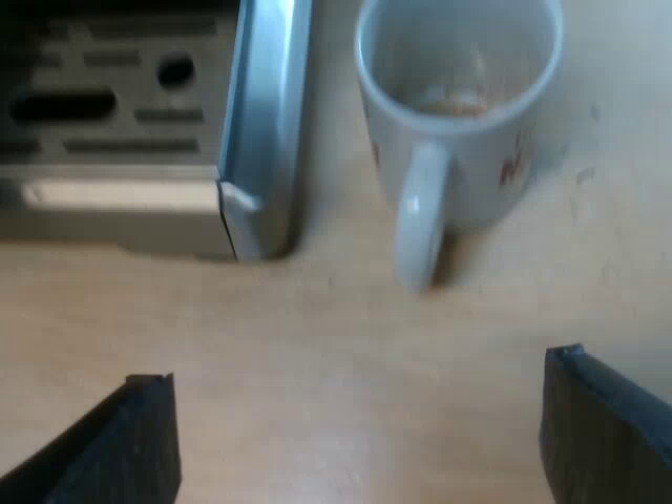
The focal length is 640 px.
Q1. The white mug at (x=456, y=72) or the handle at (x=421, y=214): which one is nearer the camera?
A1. The handle.

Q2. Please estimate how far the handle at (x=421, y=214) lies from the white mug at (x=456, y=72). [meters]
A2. 0.114 meters.

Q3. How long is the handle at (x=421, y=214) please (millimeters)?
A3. 65 millimeters.

